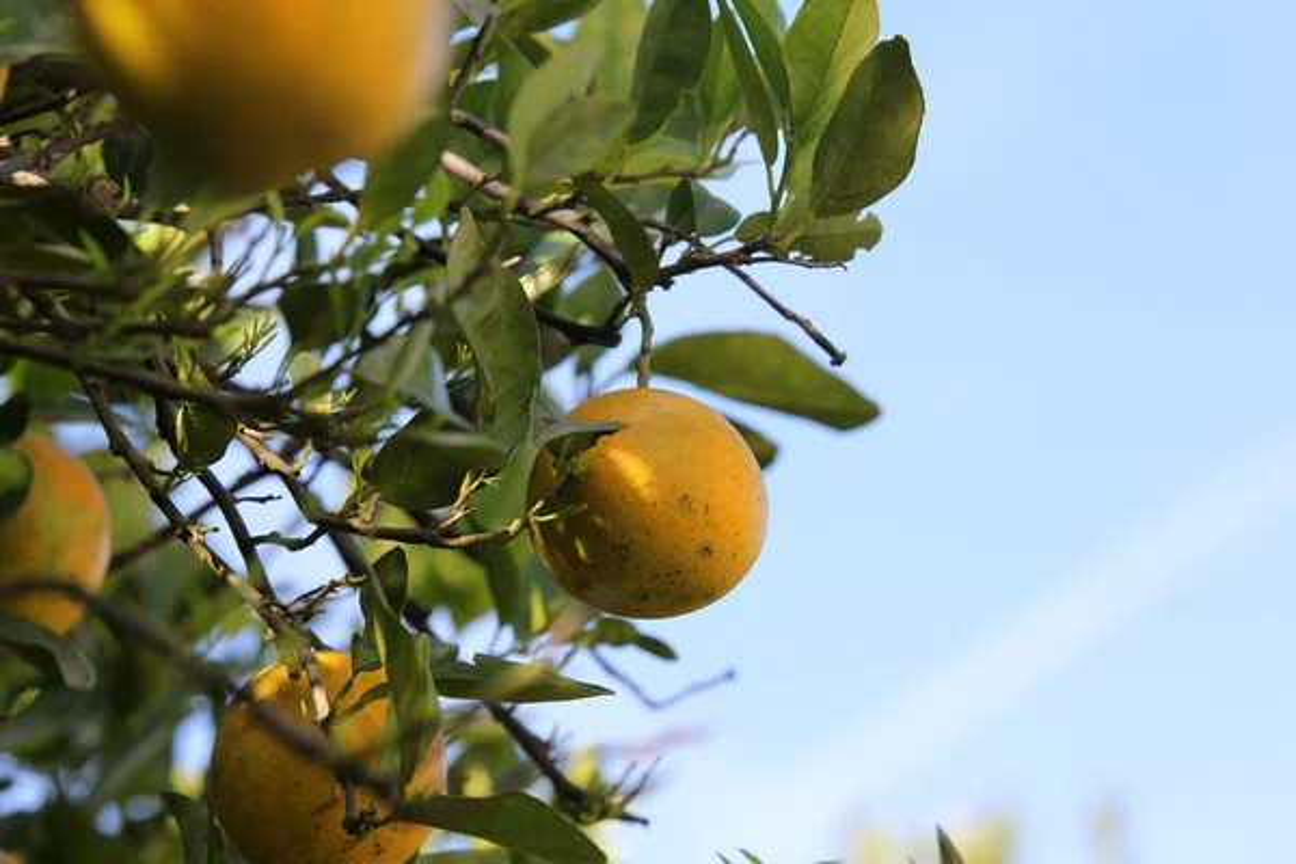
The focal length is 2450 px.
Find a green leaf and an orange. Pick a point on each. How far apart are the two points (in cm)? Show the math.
Green leaf: pixel (495, 335), depth ≈ 72.5 cm
Orange: pixel (651, 508), depth ≈ 76.7 cm
Difference in the image plane ≈ 7.0 cm
Depth difference = 76.7 - 72.5 = 4.2 cm
Total distance = sqrt(difference in the image plane^2 + depth difference^2) = sqrt(7.0^2 + 4.2^2) = 8.2 cm
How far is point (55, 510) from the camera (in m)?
0.889
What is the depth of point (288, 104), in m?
0.514
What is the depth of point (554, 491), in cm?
76.2
